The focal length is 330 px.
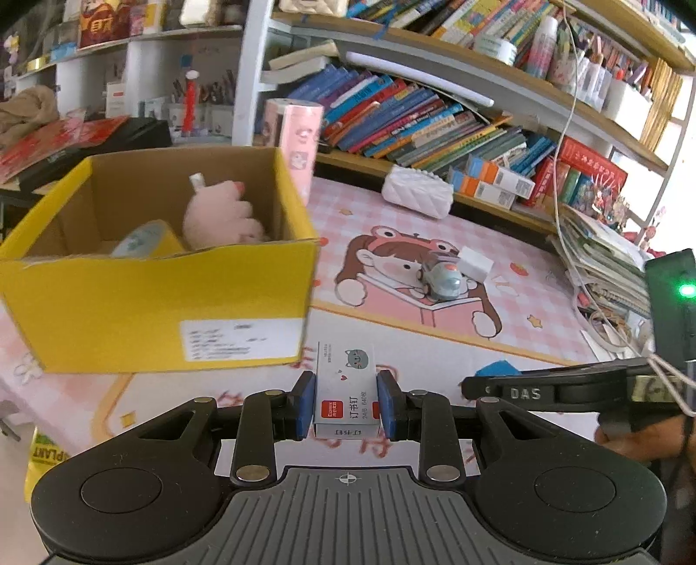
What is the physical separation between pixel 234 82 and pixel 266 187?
0.600 meters

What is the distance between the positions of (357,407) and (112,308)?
0.167 meters

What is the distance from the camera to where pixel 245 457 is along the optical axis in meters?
0.065

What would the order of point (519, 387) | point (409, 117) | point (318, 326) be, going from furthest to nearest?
point (409, 117) → point (318, 326) → point (519, 387)

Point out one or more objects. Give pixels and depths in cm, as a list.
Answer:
- pink plush toy (219, 215): 30.3 cm
- yellow cardboard box (165, 299): 18.1 cm

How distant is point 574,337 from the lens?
382 millimetres

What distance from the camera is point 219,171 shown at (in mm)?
327

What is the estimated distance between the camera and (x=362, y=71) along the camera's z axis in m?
0.551

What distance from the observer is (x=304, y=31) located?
0.525 m

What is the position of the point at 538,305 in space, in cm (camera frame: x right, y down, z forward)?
(27.8, 0.8, 42.3)

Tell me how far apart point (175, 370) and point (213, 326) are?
62mm

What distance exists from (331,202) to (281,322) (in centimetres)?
34.7

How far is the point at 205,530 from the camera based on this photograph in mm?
41

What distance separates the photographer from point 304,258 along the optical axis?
19.7cm

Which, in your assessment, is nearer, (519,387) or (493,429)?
(493,429)

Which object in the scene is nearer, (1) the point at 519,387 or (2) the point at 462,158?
(1) the point at 519,387

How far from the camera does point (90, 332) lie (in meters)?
0.175

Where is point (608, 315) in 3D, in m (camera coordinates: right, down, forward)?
(0.440, 0.027, 0.422)
